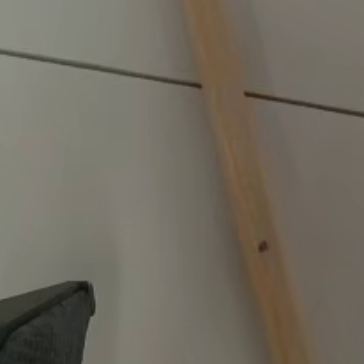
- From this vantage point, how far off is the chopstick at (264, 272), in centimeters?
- roughly 14 centimeters
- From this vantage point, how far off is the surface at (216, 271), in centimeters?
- roughly 14 centimeters
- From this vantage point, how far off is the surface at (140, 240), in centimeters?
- roughly 14 centimeters
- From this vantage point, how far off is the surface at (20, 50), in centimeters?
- roughly 15 centimeters
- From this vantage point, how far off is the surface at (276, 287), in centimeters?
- roughly 14 centimeters
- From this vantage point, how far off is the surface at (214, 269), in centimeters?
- roughly 14 centimeters
